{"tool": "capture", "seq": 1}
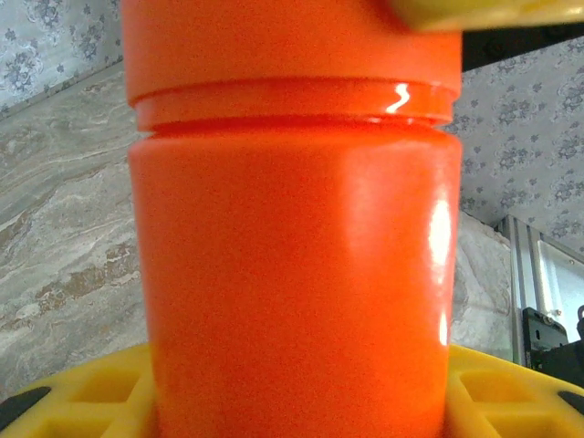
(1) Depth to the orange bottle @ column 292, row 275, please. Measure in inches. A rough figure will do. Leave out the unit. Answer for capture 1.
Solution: 2
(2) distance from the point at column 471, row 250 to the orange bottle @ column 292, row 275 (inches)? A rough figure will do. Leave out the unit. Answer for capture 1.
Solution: 24
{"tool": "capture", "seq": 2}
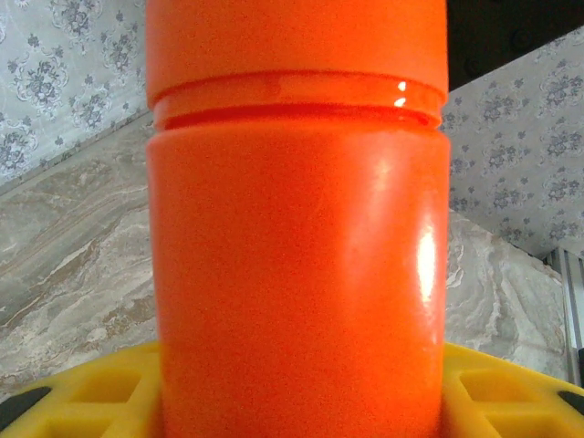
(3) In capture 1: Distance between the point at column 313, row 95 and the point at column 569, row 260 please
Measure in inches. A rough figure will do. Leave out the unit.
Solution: 32
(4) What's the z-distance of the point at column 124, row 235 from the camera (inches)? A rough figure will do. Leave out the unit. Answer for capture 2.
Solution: 16
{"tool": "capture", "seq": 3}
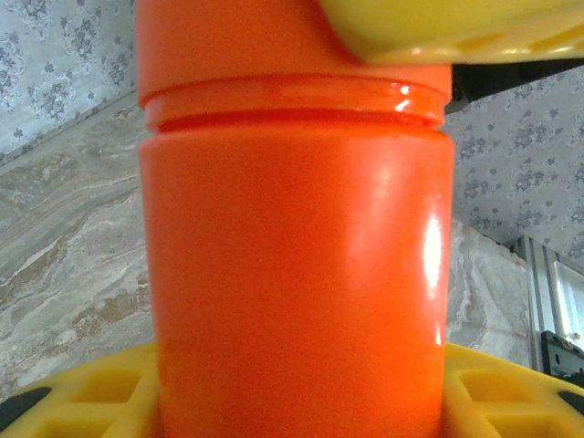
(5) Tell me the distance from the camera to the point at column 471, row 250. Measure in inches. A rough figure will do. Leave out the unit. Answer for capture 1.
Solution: 23
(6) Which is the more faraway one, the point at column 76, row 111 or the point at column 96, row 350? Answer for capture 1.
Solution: point at column 76, row 111
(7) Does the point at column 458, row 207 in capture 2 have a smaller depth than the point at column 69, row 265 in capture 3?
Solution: no
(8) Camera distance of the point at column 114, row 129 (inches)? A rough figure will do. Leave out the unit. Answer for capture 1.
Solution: 19
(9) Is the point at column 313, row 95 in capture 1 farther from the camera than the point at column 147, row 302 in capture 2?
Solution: no
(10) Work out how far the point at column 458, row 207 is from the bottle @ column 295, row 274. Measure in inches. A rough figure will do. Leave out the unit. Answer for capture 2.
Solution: 29
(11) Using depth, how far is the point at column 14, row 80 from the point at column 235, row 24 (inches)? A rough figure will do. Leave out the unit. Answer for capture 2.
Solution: 17
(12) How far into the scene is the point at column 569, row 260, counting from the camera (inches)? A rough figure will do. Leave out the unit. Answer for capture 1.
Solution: 27
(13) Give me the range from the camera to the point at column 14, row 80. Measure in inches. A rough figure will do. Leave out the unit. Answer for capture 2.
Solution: 14
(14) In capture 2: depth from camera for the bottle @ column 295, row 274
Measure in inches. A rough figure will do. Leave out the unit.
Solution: 2
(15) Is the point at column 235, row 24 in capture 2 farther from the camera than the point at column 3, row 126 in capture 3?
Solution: no
